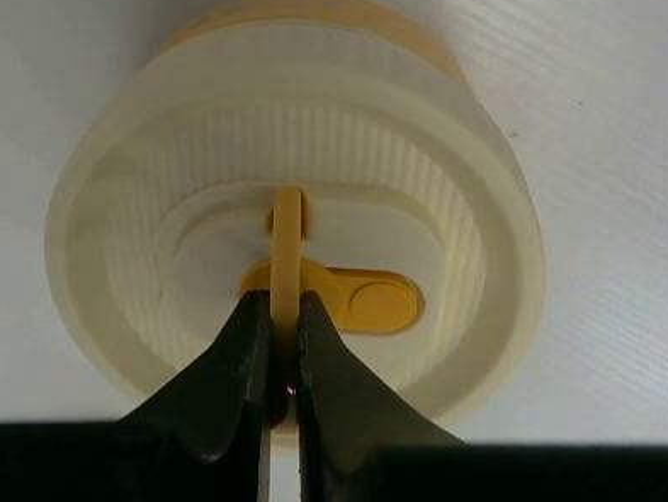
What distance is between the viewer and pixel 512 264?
0.490ft

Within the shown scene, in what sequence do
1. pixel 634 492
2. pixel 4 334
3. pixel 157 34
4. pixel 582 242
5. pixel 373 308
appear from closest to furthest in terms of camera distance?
pixel 634 492
pixel 373 308
pixel 157 34
pixel 582 242
pixel 4 334

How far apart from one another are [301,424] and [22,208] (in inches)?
7.72

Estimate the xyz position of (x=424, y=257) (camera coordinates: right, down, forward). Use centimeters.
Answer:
(1.9, 0.1, 14.8)

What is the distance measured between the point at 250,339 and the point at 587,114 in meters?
0.14

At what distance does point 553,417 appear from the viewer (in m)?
0.29

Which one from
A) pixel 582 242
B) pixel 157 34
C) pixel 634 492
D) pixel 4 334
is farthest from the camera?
pixel 4 334

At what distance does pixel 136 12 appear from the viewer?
19.1cm

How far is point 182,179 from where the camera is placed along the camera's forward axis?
139 millimetres

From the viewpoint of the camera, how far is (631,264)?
239 millimetres

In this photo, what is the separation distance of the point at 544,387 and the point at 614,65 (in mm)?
134

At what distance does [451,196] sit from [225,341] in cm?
5.9

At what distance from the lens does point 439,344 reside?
16.6 centimetres

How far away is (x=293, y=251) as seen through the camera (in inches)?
5.37

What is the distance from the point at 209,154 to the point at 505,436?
11.0cm

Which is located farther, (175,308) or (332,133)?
(175,308)

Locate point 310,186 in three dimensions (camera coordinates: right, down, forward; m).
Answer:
(-0.005, -0.014, 0.139)

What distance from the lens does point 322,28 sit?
131 millimetres

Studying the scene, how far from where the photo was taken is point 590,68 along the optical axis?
0.20 metres

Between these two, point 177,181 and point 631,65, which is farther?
point 631,65

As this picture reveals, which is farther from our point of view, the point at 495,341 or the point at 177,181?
the point at 495,341

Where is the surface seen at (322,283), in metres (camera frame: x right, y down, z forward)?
(-0.003, 0.007, 0.149)

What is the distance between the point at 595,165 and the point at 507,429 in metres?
0.13
